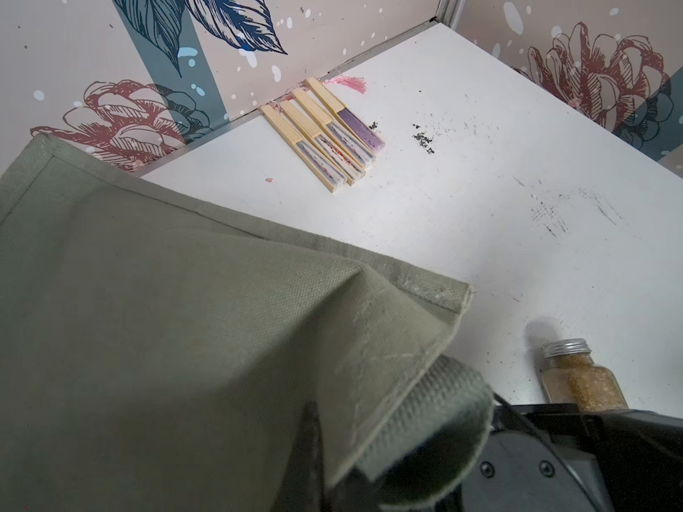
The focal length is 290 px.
- What's the 3D distance the surface at (540, 173) to the surface at (509, 209)?
a: 3.1 centimeters
b: 5.5 centimeters
c: 9.8 centimeters
- c
- Looking at this photo, what's the depth of the surface at (545, 150)?
a: 81.3 centimeters
b: 32.5 centimeters
c: 20.5 centimeters
d: 51.4 centimeters
- d
- Can you tell me whether the surface at (540, 173) or the surface at (502, 63) is closer to the camera?
a: the surface at (540, 173)
b: the surface at (502, 63)
- a
- how far the surface at (502, 63) from the surface at (321, 137)
a: 26.8 centimeters
b: 42.7 centimeters
- b
- Depth estimate for the surface at (587, 64), please.
a: 248.3 centimeters
b: 56.2 centimeters
c: 118.1 centimeters
- b
